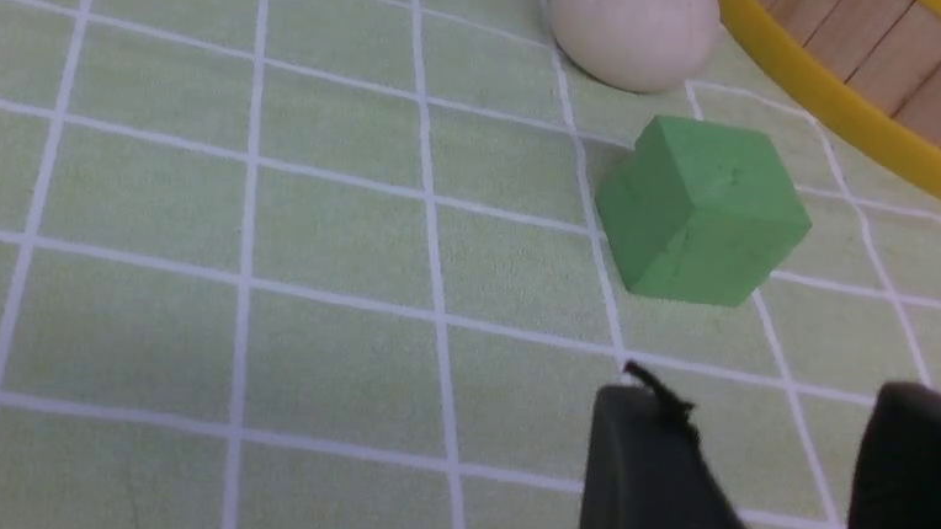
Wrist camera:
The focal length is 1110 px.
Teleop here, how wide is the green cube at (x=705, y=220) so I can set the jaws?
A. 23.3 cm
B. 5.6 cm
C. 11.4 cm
B.
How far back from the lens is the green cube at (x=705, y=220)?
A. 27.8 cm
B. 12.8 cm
A.
